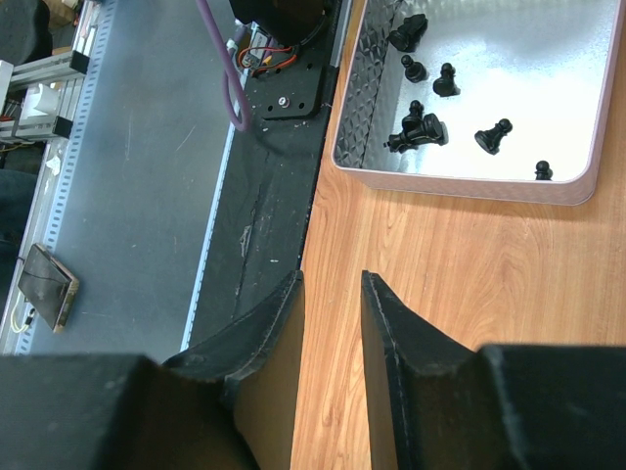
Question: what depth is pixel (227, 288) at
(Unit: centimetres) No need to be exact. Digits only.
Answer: 42

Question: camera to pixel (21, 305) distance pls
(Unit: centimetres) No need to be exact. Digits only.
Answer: 67

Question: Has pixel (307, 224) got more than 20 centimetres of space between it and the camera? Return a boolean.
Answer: true

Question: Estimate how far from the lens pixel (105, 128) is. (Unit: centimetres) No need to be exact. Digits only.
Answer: 62

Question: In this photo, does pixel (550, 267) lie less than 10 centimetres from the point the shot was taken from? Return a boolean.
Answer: false

